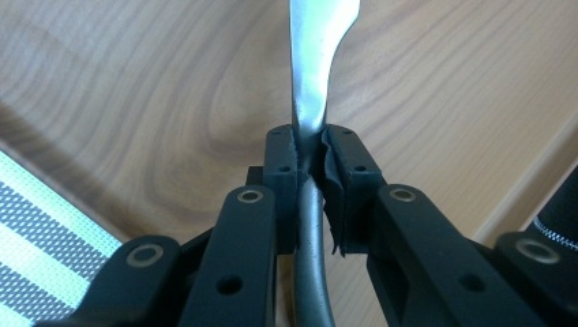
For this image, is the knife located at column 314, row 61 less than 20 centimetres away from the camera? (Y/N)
Y.
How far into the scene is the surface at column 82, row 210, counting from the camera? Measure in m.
0.109 metres.
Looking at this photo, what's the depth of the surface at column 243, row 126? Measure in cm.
12.3 centimetres.
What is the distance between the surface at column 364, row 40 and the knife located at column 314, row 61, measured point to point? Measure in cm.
5.4 centimetres.
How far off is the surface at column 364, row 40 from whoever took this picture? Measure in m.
0.134 metres.
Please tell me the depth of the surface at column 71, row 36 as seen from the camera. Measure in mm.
105 millimetres.
